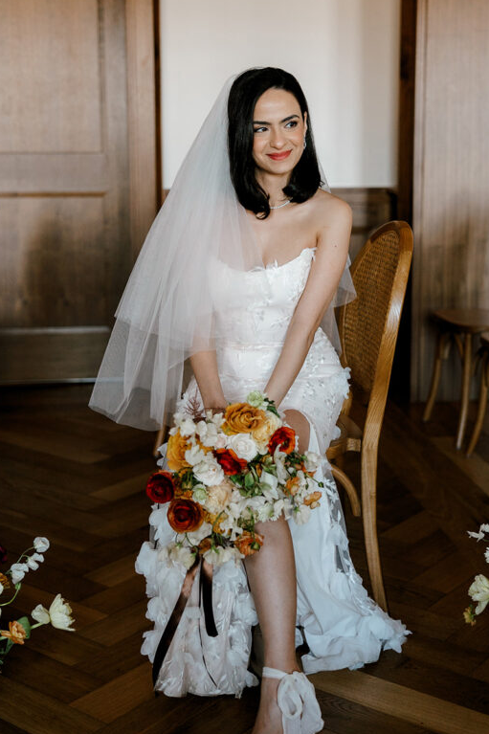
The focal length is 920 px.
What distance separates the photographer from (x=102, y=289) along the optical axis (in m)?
4.90

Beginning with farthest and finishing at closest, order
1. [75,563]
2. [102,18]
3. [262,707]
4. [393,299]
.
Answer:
[102,18] → [75,563] → [393,299] → [262,707]

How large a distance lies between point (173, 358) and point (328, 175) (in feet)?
9.04

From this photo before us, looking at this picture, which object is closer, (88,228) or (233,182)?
(233,182)

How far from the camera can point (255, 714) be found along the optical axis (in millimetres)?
1996

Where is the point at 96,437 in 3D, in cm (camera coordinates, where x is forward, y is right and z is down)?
(403, -65, 31)

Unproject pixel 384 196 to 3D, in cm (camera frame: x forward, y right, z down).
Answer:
(470, 72, -88)

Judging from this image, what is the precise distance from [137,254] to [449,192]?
1621 millimetres

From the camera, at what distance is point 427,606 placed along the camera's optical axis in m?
2.45

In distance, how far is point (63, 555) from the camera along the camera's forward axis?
9.13ft

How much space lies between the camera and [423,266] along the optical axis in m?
4.43

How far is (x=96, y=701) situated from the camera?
6.69 feet

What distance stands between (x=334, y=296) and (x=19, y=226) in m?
2.89

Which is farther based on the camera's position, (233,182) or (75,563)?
(75,563)

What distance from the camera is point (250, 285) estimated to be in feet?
7.46

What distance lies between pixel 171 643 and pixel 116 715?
0.62 ft

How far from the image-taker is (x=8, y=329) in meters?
4.87

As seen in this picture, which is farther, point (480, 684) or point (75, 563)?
point (75, 563)

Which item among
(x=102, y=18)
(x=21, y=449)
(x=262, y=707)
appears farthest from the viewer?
(x=102, y=18)

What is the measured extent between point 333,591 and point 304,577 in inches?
3.0

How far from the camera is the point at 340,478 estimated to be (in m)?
2.30

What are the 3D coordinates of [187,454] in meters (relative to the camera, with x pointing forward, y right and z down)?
(1.72, -0.11, 0.16)

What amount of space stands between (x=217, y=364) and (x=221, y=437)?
2.00 ft
